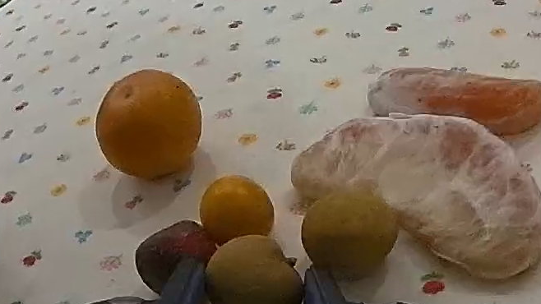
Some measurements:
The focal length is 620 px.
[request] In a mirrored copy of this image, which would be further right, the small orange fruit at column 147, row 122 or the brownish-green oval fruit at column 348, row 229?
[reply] The small orange fruit.
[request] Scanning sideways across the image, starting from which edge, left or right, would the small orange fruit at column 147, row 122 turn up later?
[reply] Right.
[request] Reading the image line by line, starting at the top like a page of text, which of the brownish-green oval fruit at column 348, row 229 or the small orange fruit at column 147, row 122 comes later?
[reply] The brownish-green oval fruit.
